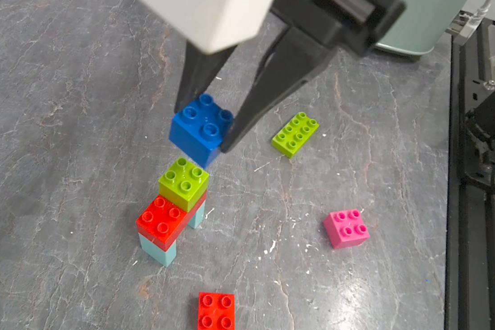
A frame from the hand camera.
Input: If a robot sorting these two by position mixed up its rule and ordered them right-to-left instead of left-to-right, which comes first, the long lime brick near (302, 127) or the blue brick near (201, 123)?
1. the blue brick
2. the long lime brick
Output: 2
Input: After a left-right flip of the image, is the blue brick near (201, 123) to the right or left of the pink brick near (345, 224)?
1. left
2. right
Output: 2
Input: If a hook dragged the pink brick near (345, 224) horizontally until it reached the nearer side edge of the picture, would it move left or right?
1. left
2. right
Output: 2
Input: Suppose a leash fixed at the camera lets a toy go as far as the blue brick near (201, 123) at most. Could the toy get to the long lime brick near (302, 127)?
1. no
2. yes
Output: 1
